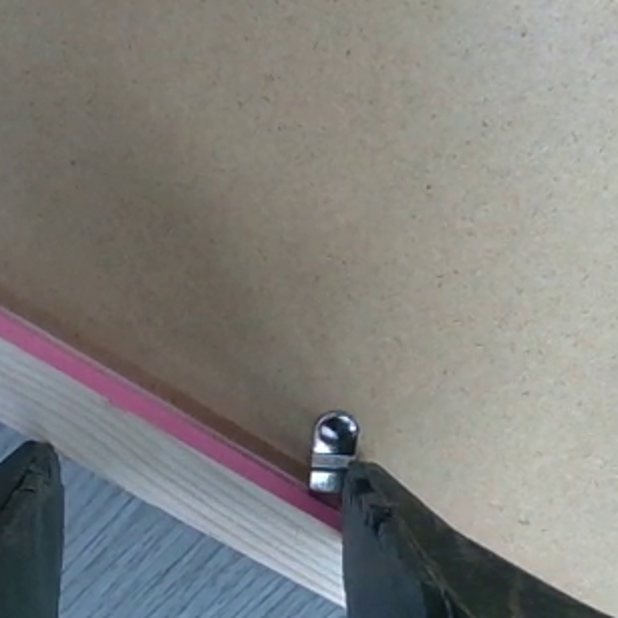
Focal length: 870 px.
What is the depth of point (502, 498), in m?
0.156
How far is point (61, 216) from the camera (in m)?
0.130
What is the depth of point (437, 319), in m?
0.137
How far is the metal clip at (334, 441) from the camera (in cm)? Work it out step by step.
Actual size ≈ 1.6 cm
Endpoints: (327, 498), (339, 410)
Apparent size = sqrt((339 - 327)^2 + (498 - 410)^2) = 89 px
Distance = focal length * actual size / apparent size = 870 * 1.6 / 89 = 15.6 cm
